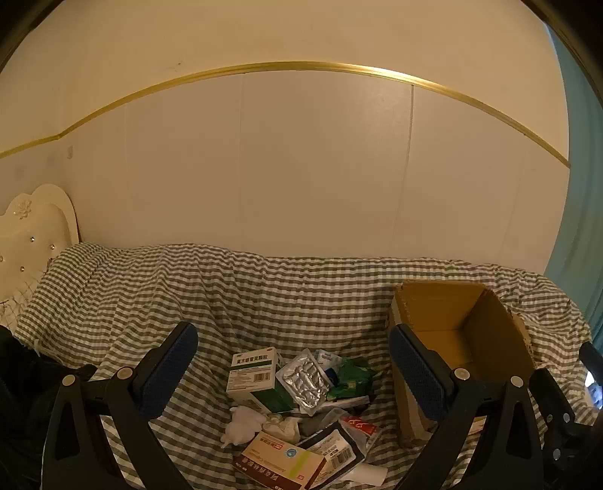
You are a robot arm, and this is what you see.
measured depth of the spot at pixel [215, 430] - 258 millimeters
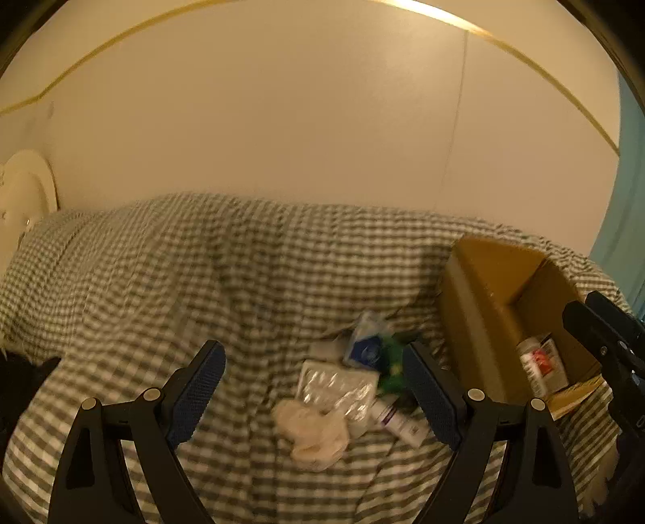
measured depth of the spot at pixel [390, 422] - 244 millimeters
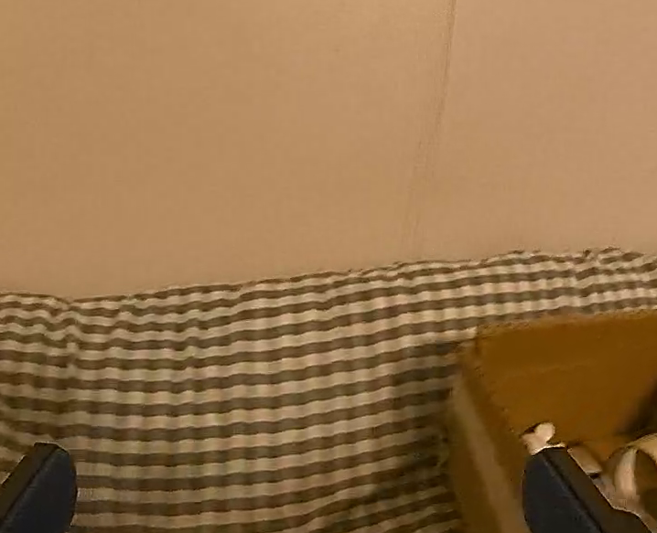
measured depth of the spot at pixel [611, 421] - 439 millimeters
